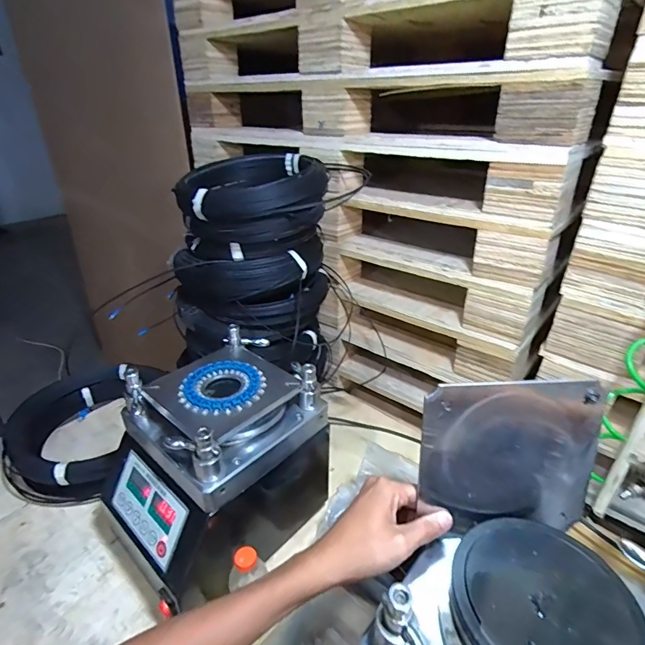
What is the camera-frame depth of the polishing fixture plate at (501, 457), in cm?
40.0
